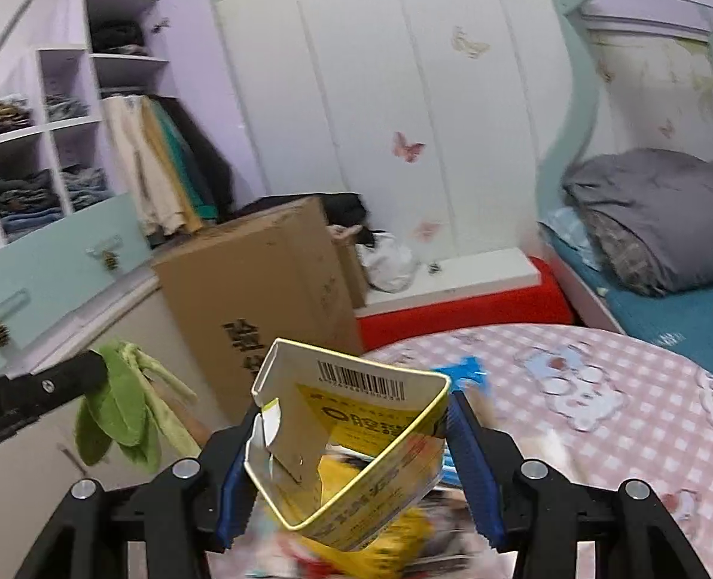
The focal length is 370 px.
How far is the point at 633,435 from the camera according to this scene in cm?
22.0

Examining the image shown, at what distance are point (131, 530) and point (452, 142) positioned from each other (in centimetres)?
147.8

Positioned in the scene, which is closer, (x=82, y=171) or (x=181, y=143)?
(x=82, y=171)

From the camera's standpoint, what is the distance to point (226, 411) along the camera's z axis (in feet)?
3.697

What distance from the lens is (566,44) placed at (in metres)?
1.038

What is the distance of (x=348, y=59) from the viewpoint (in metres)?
1.243

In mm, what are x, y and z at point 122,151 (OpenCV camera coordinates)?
(-742, -447, 940)

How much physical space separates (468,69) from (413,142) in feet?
1.250

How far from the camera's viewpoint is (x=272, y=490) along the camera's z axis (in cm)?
8.6

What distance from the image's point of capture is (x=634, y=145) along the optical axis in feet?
3.766

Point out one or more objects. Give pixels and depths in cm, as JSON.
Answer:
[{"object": "pink checked tablecloth", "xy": [629, 452], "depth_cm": 20.8}]

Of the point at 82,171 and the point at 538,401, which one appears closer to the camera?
the point at 538,401

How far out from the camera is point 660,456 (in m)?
0.190

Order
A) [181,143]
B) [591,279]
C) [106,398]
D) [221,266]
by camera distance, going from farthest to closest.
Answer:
[181,143]
[591,279]
[221,266]
[106,398]

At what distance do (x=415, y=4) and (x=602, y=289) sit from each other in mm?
1225

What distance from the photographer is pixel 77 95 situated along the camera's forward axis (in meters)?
0.849

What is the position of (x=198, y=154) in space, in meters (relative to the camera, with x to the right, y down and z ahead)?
(-0.573, -0.496, 1.197)

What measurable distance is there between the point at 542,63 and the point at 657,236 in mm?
847
